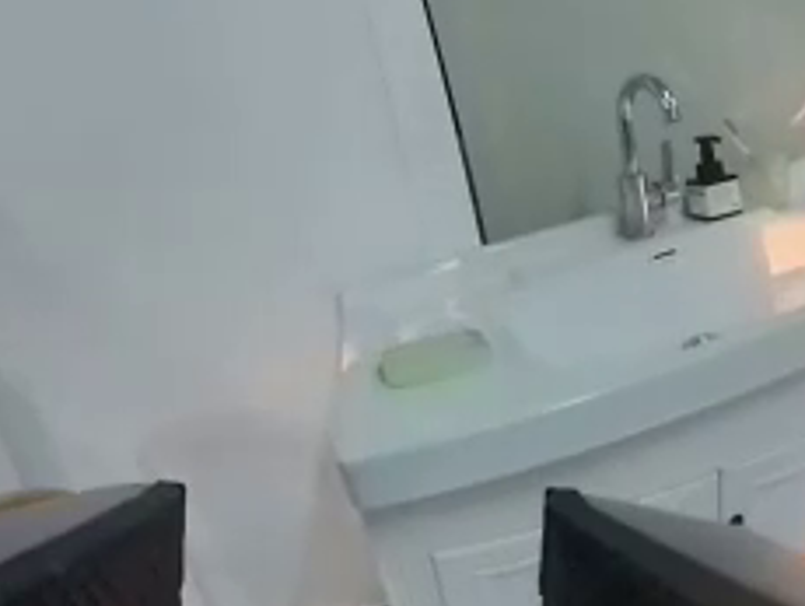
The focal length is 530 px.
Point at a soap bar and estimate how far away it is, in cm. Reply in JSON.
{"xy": [432, 359], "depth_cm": 59.6}
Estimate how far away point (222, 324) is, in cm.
93.2
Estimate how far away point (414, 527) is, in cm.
43.3
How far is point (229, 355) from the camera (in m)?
0.938
